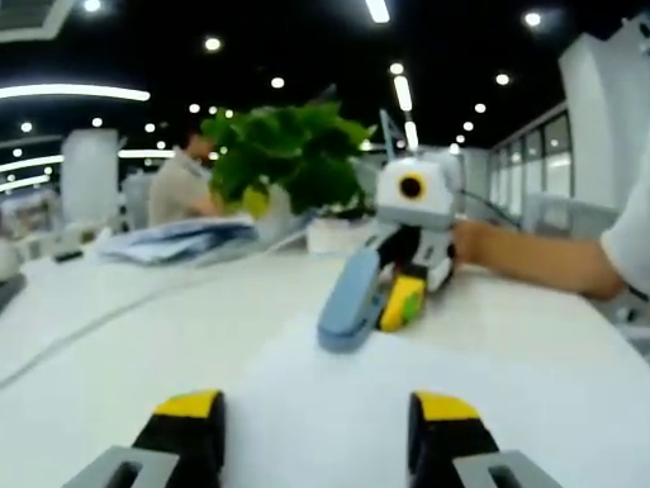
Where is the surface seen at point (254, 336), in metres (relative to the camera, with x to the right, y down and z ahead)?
(-0.051, 0.065, 0.179)

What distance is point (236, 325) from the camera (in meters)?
0.20

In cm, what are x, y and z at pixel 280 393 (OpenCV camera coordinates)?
(-2.3, 7.6, 12.2)

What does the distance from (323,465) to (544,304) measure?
0.877 feet

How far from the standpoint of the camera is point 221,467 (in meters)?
0.07

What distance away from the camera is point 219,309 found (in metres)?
0.22

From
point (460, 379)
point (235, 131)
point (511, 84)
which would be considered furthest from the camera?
point (511, 84)

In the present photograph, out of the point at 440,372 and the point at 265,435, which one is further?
the point at 440,372

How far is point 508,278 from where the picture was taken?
0.30m

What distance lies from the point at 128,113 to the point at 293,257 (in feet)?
17.82

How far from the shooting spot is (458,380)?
0.12 metres

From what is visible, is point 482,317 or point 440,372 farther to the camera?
point 482,317

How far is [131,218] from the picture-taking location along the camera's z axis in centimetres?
123.3

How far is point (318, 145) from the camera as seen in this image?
1.395 ft

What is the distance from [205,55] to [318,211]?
3.77 metres

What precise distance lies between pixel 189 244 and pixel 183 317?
0.22m

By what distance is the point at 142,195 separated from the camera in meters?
1.22

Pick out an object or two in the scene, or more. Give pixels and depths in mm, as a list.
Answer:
- plant [289,154]: 346 mm
- table [112,388]: 104 mm
- punch [349,299]: 158 mm
- paper [340,439]: 92 mm
